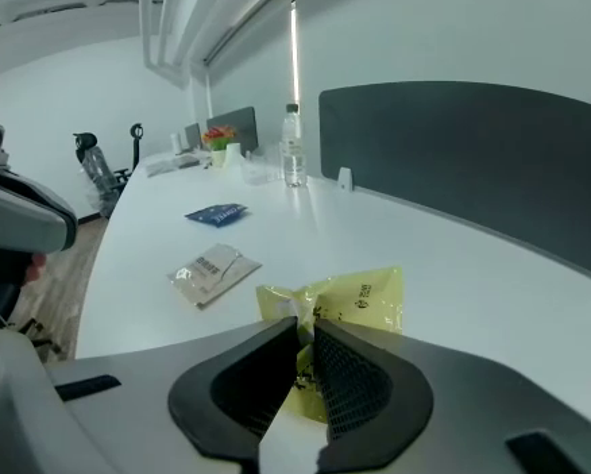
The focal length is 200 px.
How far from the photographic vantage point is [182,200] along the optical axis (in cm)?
52.1

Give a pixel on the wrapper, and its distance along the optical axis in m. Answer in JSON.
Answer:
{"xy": [350, 300], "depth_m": 0.123}

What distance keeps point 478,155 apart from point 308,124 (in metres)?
0.86

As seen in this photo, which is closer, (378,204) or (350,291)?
(350,291)

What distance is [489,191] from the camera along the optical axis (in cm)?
25.1

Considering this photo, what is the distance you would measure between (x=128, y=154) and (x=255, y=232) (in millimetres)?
3224

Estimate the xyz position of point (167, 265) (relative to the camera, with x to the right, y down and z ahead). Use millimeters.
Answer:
(-189, 44, 279)

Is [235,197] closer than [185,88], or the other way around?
[235,197]

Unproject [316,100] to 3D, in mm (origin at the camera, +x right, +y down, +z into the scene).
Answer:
(94, -638, 834)

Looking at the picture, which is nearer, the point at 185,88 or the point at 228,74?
the point at 228,74

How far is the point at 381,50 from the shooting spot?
1.655ft

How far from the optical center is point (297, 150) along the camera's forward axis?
49.5 cm

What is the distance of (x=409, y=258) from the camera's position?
256 mm

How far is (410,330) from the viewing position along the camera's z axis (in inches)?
6.61

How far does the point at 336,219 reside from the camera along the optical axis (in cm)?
36.9

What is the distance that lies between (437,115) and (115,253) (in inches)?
24.65

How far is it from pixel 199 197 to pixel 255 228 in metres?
0.28

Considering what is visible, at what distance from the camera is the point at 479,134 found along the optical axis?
229 millimetres
